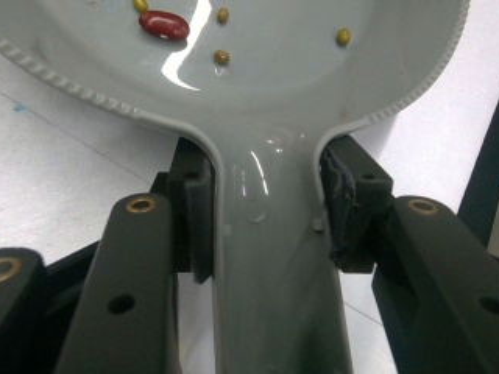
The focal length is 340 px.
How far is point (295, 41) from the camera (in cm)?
12.1
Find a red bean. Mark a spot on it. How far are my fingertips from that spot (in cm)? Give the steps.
Where the fingertips would meet: pixel (255, 172), depth ≈ 10.8 cm
Red bean: pixel (162, 24), depth ≈ 10.4 cm
Ahead = object depth - fingertip depth = 10.4 - 10.8 = -0.4 cm
Right of the fingertips ≈ -2.9 cm
Down from the fingertips ≈ -4.6 cm
Distance = √(ahead² + right² + down²) = √((-0.4)² + (-2.9)² + (-4.6)²) = 5.5 cm
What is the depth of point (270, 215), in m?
0.087
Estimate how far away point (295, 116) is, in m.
0.107
